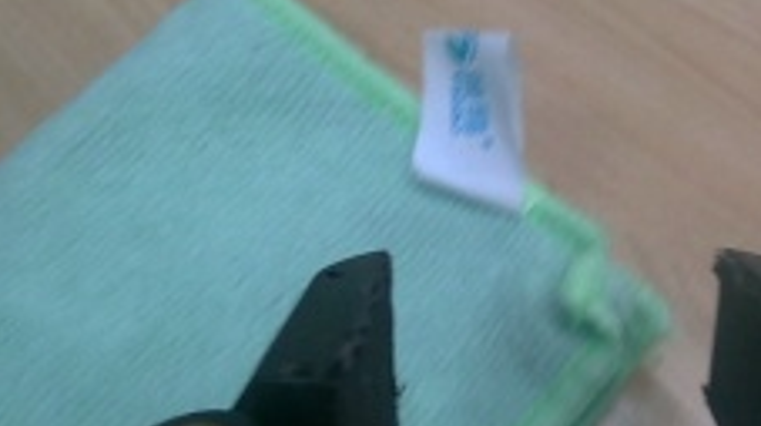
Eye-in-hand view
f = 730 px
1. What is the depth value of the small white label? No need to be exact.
16 cm.
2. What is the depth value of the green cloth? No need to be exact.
14 cm.
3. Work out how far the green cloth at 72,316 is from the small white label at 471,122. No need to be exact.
9 cm.
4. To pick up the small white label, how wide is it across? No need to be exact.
2 cm.
